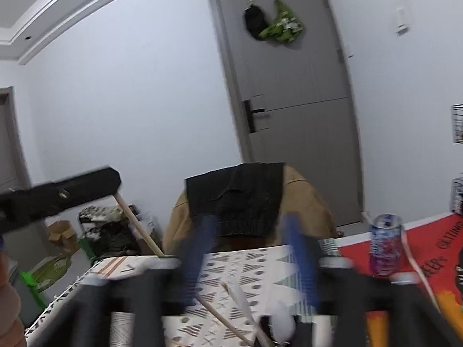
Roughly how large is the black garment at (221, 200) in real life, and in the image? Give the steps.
Actual size ≈ 28.3 cm
Endpoints: (187, 200), (281, 200)
Size in pixels = 281 - 187 = 94 px
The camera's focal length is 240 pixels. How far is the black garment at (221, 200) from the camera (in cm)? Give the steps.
Depth = focal length · actual size / size in pixels = 240 · 28.3 / 94 = 72.3 cm
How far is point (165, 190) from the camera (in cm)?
188.3
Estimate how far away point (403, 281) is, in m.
0.078
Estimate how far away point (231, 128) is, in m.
1.735
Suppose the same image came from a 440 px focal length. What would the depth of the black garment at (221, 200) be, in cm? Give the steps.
Depth = focal length · actual size / size in pixels = 440 · 28.3 / 94 = 132.5 cm
